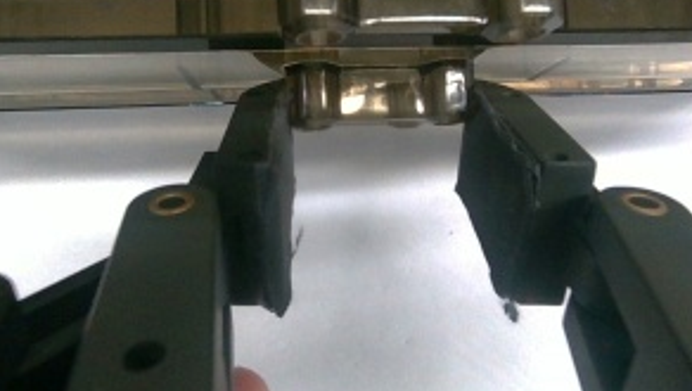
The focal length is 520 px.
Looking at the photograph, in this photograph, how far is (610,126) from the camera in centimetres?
15.5

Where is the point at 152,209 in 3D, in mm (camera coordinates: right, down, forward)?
(-28, 2, 74)

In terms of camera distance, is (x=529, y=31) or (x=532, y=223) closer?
(x=529, y=31)

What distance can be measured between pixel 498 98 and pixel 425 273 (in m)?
0.066

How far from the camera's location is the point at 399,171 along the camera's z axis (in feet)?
0.486

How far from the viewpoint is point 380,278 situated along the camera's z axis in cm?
14.7

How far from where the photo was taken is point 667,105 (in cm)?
15.7

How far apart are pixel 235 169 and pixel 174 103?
0.224 ft

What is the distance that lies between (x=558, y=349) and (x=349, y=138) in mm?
87

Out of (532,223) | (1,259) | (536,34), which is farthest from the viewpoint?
(1,259)

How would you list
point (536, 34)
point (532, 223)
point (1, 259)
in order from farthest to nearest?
point (1, 259) > point (532, 223) > point (536, 34)

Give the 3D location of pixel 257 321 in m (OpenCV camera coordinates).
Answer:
(-0.025, 0.035, 0.144)

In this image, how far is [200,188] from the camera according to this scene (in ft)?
0.254

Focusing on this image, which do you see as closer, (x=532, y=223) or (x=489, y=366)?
(x=532, y=223)

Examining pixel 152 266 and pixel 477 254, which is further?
pixel 477 254

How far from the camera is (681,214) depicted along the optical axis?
74 mm

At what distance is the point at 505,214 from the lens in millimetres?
88

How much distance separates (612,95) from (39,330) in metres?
0.157

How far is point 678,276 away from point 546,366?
3.92 inches

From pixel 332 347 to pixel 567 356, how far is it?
0.227 ft

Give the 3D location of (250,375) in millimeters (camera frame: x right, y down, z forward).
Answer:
(-26, 49, 142)

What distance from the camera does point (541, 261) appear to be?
8.4 cm

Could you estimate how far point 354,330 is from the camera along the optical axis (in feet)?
0.481
